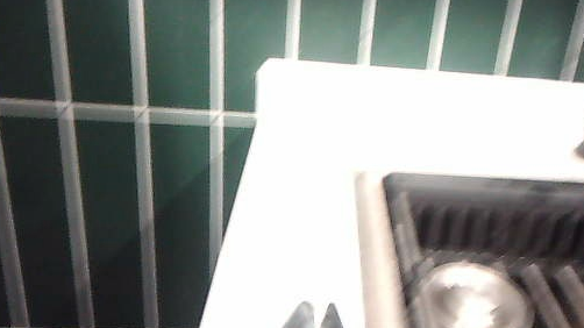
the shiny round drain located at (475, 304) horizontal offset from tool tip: Right 8.7 centimetres
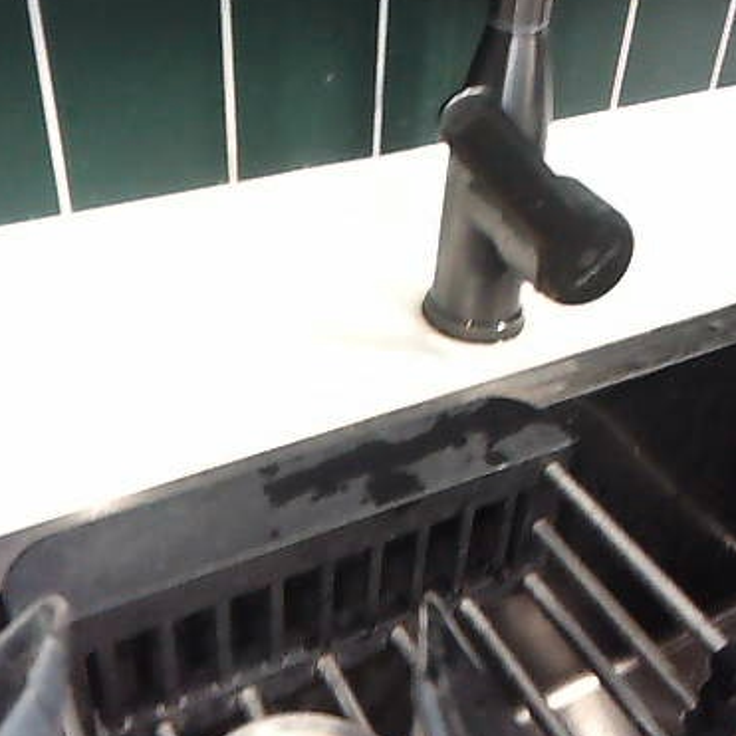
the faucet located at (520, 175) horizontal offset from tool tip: Right 8.1 centimetres
